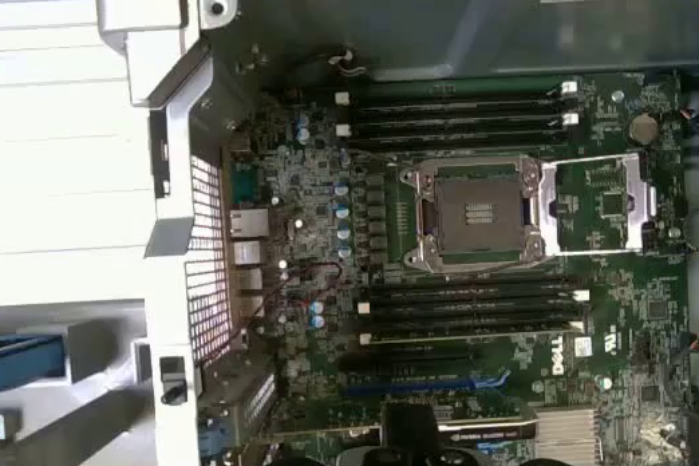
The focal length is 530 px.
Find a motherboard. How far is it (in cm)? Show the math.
Position in the image: (459, 247)
Edge pixels: (442, 82), (445, 438)
Size in pixels = √((445 − 442)² + (438 − 82)²) = 356 px
Physical size ≈ 22.6 cm
Distance = focal length × physical size ÷ size in pixels = 530 × 22.6 ÷ 356 = 33.6 cm
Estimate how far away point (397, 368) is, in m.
0.359
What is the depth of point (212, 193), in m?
0.295
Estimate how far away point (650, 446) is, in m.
0.363
